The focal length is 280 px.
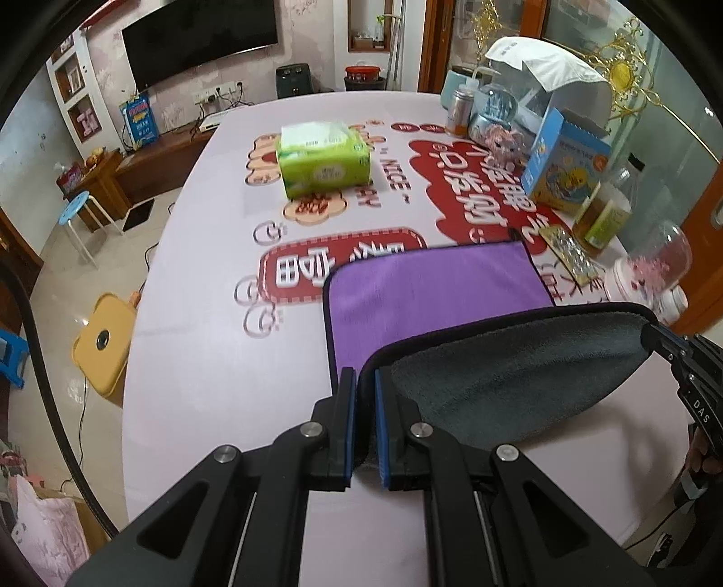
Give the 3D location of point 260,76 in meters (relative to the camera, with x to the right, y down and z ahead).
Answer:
(-0.702, -1.620, 1.365)

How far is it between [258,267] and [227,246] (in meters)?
0.070

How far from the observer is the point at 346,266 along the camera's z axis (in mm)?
326

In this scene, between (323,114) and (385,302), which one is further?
(323,114)

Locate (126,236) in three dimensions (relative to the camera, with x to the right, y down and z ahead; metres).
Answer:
(-1.664, -0.496, 1.411)

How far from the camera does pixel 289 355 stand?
0.277m

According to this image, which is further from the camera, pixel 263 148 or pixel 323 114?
pixel 323 114

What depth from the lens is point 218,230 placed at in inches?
14.43

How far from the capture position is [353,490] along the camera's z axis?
0.694ft

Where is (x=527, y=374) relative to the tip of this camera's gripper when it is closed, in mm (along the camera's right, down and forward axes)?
(108, 9, 22)

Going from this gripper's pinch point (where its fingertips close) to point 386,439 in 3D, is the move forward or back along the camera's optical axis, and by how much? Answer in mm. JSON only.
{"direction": "back", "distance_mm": 57}

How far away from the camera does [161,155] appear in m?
1.347

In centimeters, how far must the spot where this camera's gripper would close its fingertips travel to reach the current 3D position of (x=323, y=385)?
14.3

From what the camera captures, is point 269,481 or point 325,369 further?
point 325,369

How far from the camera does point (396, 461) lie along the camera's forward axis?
6.7cm

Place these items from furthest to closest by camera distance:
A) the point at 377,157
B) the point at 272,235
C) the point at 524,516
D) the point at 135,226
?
1. the point at 135,226
2. the point at 377,157
3. the point at 272,235
4. the point at 524,516

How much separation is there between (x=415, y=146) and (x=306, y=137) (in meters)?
0.237

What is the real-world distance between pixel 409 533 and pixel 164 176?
2293 millimetres

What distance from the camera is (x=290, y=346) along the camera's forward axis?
11.10 inches

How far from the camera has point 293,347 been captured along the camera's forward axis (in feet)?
0.921

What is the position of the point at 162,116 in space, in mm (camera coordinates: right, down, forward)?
(-1547, -1487, 1367)

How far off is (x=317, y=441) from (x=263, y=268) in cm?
29.4

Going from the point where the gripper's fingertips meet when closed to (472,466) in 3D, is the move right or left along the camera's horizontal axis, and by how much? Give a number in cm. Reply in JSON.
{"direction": "right", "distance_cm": 3.1}

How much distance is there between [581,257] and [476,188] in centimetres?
21.6

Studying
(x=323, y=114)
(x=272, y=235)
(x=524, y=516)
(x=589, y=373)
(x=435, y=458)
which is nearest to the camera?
(x=524, y=516)

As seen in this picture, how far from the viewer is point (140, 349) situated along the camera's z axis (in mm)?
272

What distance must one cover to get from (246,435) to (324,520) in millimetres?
112
